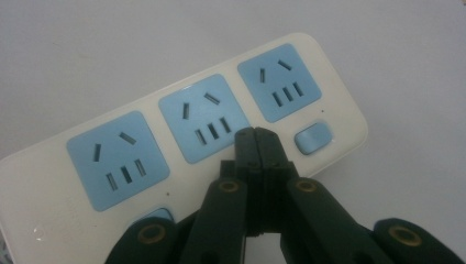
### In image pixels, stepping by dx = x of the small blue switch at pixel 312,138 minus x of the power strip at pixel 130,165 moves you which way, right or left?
right

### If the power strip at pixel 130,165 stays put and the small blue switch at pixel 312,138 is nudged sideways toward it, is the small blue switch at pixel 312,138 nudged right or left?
left

